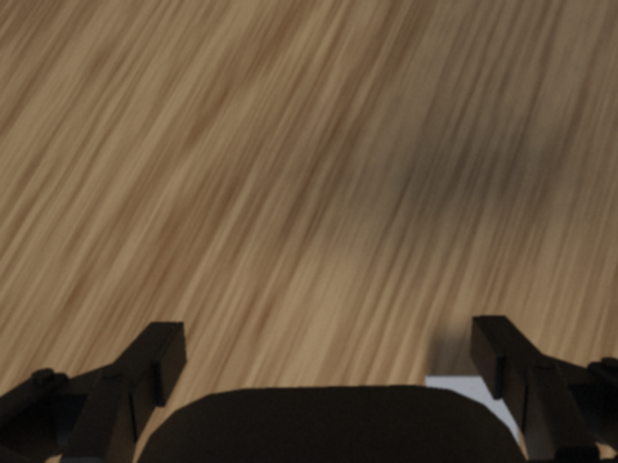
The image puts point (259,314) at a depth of 0.243m.
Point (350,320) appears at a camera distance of 0.234m.
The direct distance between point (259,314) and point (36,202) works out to 0.133m.
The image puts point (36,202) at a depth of 0.285m.
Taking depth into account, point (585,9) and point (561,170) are 0.088m apart.
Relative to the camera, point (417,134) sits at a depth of 0.258m.
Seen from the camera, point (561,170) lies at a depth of 0.239m.
